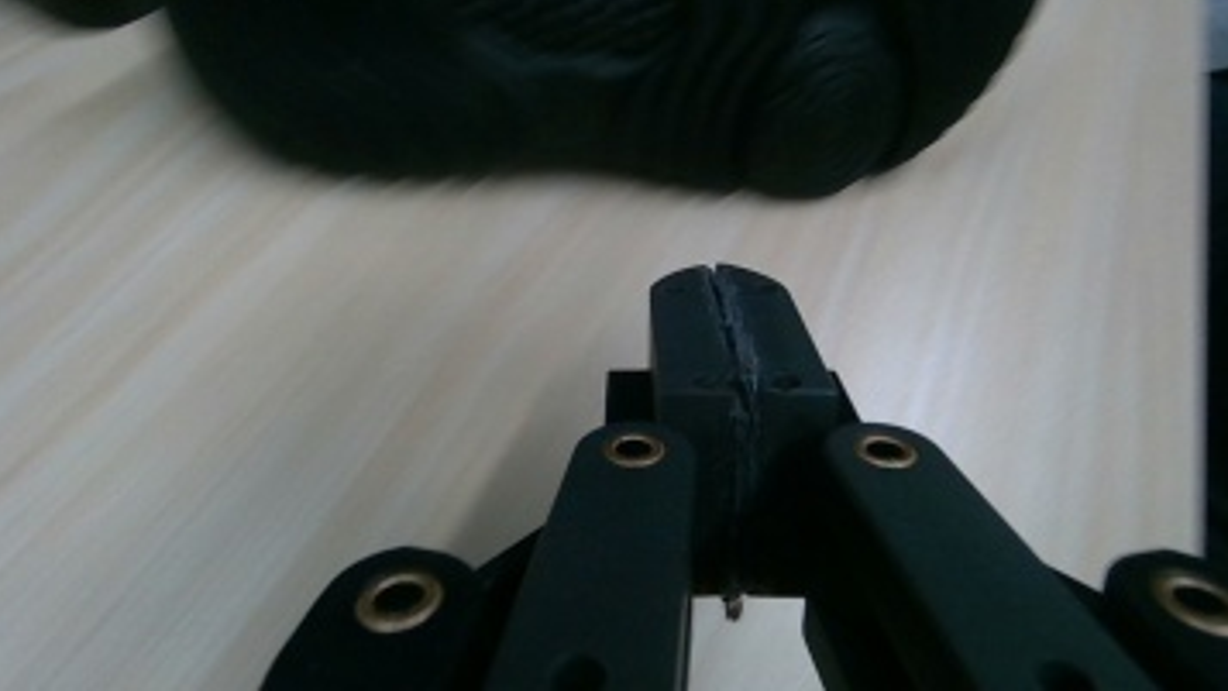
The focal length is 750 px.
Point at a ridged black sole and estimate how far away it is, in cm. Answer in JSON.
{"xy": [724, 29], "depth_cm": 14.5}
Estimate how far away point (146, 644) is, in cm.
11.3
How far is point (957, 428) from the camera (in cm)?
15.6
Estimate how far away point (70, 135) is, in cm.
15.8
